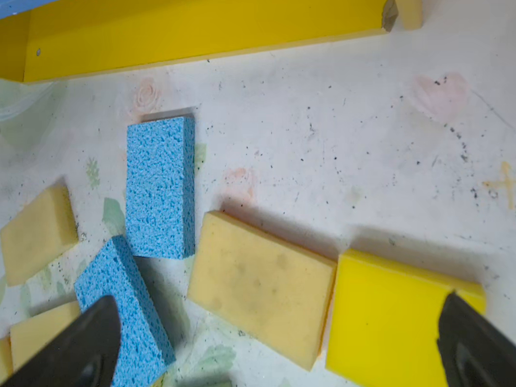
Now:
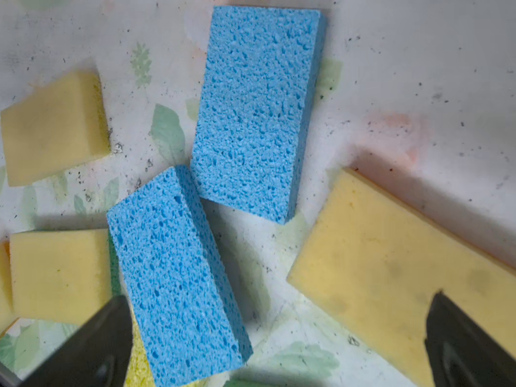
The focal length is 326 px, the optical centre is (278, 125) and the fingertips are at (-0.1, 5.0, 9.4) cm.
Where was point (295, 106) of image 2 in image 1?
[178, 178]
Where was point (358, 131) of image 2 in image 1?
[221, 185]
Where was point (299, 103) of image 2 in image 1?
[180, 176]
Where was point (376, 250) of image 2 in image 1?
[229, 259]
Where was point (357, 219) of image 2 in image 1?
[217, 241]
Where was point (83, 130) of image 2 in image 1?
[56, 229]
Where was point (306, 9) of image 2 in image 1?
[177, 116]
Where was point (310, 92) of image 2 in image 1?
[188, 167]
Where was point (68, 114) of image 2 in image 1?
[45, 220]
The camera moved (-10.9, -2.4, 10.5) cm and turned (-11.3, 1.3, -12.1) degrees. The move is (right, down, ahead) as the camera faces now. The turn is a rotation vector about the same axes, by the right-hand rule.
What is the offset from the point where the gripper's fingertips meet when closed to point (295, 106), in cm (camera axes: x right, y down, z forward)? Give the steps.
Match in image 1: (178, 178)
Lens distortion: small
With the camera's turn undone = (178, 178) rotated by (11.3, -1.3, 12.1) degrees = (168, 91)
Shift in x = 168 - 295 = -127 px
Pixels from centre = 168 - 278 = -110 px
Depth = (focal length * move right - pixels from centre * move ahead) / shift = (326 * (-10.9) - (-110) * 10.5) / (-127) = (-3553.4 - (-1155)) / (-127) = -2398.4 / (-127) = 18.9 cm
Right of the camera = (x - centre x) * depth / focal length = (295 - 278) * 18.9 / 326 = 1.0 cm
Down from the camera = (y - centre y) * depth / focal length = (106 - 125) * 18.9 / 326 = -1.1 cm
Offset = (right, down, depth) - fingertips = (1.0, -1.1, 18.9) - (-0.1, 5.0, 9.4) = (1.1, -6.1, 9.5) cm
Between the fingers? no
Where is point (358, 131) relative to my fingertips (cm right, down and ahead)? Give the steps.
Match in image 1: (221, 185)
Lens distortion: small
With the camera's turn undone = (221, 185) rotated by (11.3, -1.3, 12.1) degrees = (210, 107)
Shift in x = 210 - 358 = -148 px
Pixels from centre = 210 - 278 = -68 px
Depth = (focal length * move right - pixels from centre * move ahead) / shift = (326 * (-10.9) - (-68) * 10.5) / (-148) = (-3553.4 - (-714)) / (-148) = -2839.4 / (-148) = 19.2 cm
Right of the camera = (x - centre x) * depth / focal length = (358 - 278) * 19.2 / 326 = 4.7 cm
Down from the camera = (y - centre y) * depth / focal length = (131 - 125) * 19.2 / 326 = 0.4 cm
Offset = (right, down, depth) - fingertips = (4.7, 0.4, 19.2) - (-0.1, 5.0, 9.4) = (4.8, -4.6, 9.8) cm
Between the fingers? no
